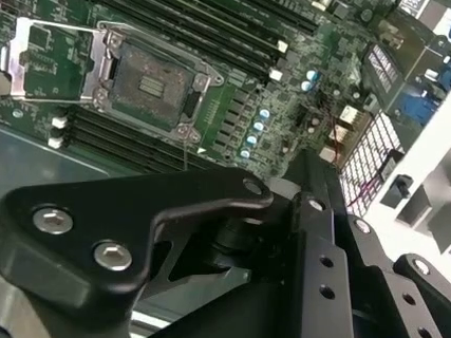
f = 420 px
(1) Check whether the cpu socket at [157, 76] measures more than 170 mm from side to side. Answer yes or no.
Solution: No
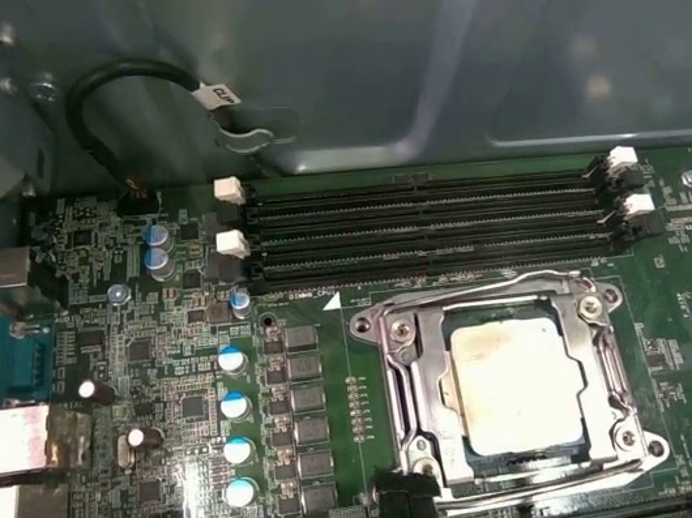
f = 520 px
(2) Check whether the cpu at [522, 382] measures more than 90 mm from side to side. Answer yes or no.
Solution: No
